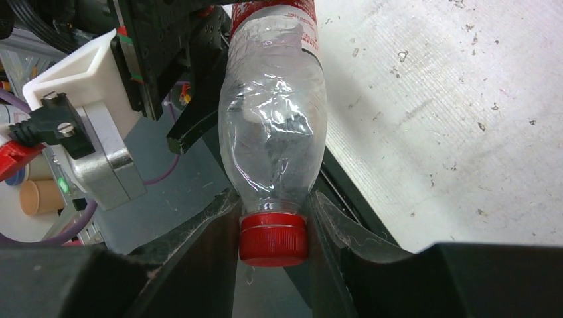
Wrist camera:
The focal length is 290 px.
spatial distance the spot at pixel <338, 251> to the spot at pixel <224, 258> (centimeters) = 4.4
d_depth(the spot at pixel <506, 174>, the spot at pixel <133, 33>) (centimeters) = 17.9
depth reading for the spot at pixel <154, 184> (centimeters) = 56.3
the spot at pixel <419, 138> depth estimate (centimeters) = 34.8
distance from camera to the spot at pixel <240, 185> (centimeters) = 13.3
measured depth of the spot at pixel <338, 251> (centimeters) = 7.2
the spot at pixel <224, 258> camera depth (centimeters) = 9.8
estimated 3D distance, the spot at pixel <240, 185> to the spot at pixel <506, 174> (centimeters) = 31.8
